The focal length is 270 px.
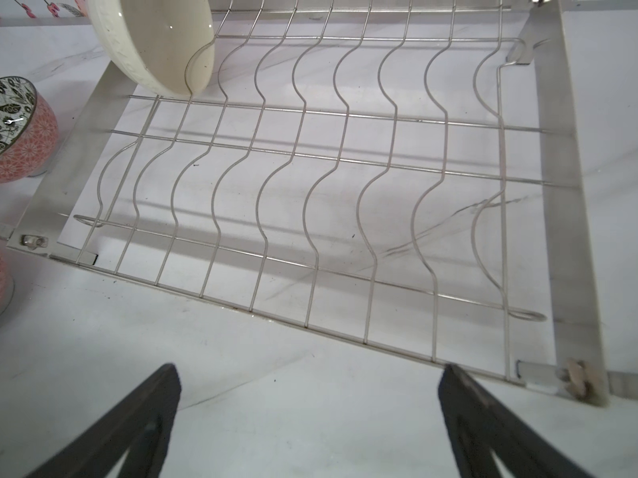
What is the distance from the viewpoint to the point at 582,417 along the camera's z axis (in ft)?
0.587

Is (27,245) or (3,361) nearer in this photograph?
(27,245)

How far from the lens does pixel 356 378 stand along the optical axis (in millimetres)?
198

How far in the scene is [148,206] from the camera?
255 millimetres

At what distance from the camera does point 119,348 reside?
0.224 m

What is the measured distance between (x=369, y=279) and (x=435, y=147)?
0.121 m

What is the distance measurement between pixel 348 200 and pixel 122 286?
0.218 metres

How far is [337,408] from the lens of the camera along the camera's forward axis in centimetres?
19.4

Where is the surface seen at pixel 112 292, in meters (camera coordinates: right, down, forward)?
(-0.191, 0.046, 0.239)

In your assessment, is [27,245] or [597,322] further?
[27,245]

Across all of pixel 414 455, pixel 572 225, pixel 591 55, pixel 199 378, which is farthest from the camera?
pixel 591 55

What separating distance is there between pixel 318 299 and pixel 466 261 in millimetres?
118

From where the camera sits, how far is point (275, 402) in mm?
199

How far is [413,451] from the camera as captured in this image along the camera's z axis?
0.183m

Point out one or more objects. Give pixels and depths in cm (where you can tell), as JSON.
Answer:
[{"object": "cream bowl", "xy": [157, 45]}, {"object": "dish rack", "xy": [572, 207], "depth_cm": 15.6}]

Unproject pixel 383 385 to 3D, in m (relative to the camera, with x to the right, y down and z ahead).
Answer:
(0.044, 0.096, 0.195)

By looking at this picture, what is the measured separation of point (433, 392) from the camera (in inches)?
7.51

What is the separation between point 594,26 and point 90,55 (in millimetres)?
599
